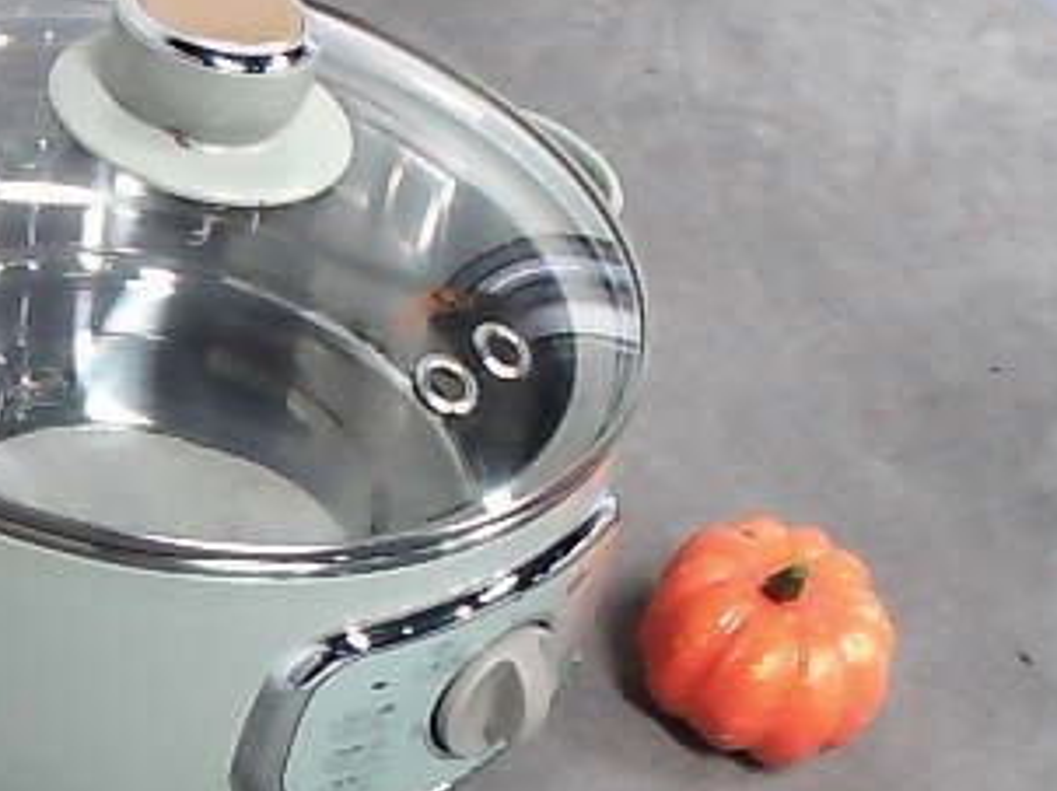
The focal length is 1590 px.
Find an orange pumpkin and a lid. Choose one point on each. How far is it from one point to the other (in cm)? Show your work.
Orange pumpkin: pixel (768, 635), depth ~ 49.0 cm
Lid: pixel (124, 250), depth ~ 45.4 cm
Gap across the image ~ 21.8 cm
Depth gap = 49.0 - 45.4 = 3.6 cm
Total distance = sqrt(gap across the image**2 + depth gap**2) = sqrt(21.8**2 + 3.6**2) = 22.1 cm
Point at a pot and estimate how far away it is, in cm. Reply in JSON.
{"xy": [138, 362], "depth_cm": 49.6}
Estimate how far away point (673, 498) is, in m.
0.601
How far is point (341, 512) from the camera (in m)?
0.502
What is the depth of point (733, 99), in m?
0.833
